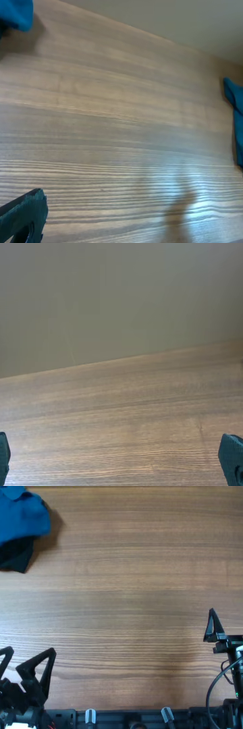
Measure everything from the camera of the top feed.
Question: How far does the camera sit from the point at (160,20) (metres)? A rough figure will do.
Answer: ~0.75 m

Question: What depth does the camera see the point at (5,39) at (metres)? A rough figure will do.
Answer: ~0.56 m

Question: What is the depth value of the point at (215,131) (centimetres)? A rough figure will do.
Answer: ~70 cm

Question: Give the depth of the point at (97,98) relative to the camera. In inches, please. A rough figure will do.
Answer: ~23 in

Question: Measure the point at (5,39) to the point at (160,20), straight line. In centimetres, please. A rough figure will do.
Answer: ~48 cm

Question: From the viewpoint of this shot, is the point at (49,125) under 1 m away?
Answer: yep

